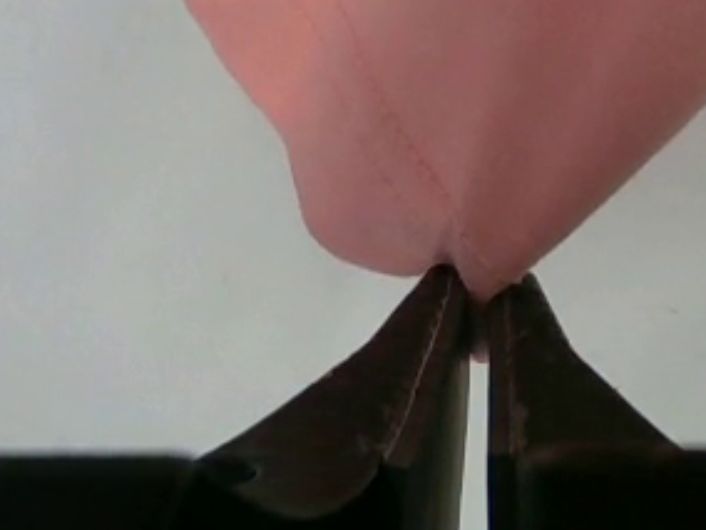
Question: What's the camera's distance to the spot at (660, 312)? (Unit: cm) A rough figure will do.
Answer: Close to 23 cm.

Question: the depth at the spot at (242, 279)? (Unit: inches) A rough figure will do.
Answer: I'd say 10 in.

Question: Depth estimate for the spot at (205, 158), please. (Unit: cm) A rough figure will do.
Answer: 24 cm from the camera.

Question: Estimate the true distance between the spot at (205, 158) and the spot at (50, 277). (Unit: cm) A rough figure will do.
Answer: It's about 7 cm.

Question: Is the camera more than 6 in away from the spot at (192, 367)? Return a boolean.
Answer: true

